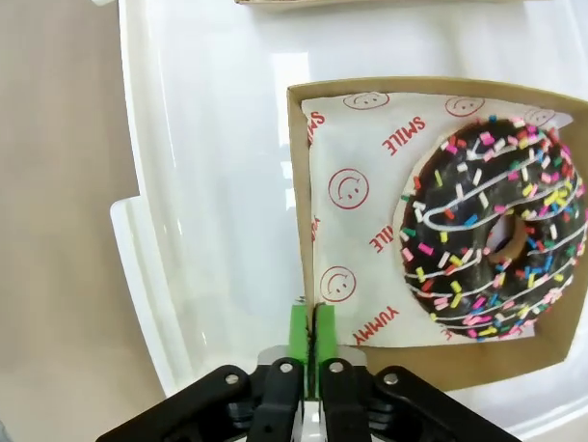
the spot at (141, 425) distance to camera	73 mm
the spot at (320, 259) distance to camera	149 mm
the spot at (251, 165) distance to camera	149 mm
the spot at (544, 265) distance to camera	115 mm
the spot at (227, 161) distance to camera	149 mm
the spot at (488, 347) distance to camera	143 mm
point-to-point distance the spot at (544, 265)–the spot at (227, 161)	142 mm
